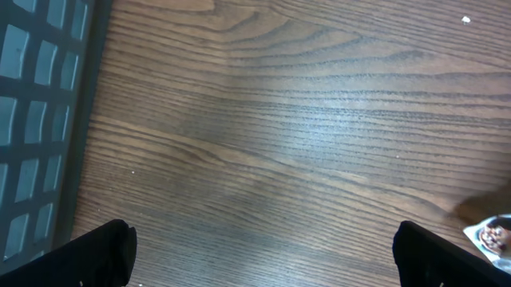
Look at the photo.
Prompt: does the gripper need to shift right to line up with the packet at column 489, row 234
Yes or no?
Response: Yes

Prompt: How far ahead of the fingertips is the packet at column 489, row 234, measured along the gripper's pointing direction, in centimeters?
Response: 9.3 centimeters

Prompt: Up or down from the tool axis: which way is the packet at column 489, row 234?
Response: Down

